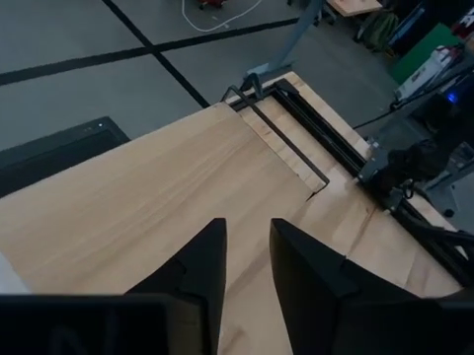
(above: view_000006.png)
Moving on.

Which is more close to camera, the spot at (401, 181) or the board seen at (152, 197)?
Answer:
The board seen at (152, 197) is the nearer one.
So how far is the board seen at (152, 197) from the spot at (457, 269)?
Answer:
I get 31.2 inches.
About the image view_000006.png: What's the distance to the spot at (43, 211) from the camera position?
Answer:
11.2 inches.
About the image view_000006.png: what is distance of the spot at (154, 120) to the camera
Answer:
72.7 inches or so.
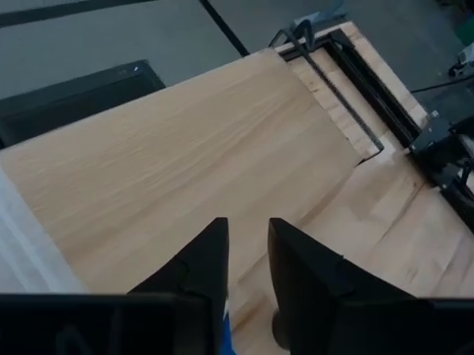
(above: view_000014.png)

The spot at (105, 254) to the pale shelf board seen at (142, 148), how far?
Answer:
They're about 4.0 inches apart.
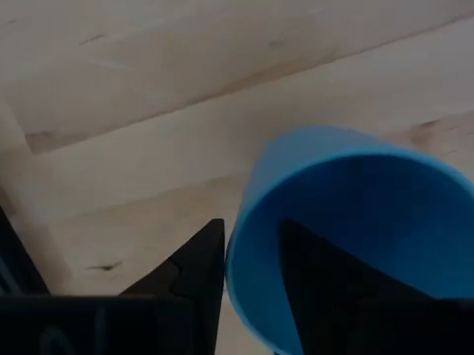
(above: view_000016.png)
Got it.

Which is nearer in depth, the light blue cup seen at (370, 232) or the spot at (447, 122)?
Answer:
Closer: the light blue cup seen at (370, 232)
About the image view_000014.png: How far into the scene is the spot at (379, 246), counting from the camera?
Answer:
I'd say 23.2 inches.
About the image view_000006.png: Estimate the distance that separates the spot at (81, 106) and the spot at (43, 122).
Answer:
roughly 8.7 inches
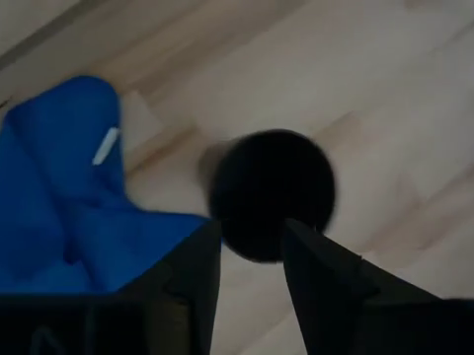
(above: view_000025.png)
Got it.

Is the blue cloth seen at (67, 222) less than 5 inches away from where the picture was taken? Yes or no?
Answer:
no
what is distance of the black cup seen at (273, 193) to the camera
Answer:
The camera is 7.5 inches from the black cup seen at (273, 193).
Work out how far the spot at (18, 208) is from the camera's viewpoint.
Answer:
Around 10.1 inches.
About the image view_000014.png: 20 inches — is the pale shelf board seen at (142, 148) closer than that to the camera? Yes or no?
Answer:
yes
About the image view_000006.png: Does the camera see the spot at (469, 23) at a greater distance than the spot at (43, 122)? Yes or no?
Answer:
yes
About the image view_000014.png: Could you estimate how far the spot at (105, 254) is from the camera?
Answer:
The camera is 9.7 inches from the spot at (105, 254).
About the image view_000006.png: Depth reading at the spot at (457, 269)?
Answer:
That's 31.1 inches.
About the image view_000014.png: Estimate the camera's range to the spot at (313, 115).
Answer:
16.7 inches from the camera.
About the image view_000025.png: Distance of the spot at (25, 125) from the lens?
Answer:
The depth is 9.9 inches.
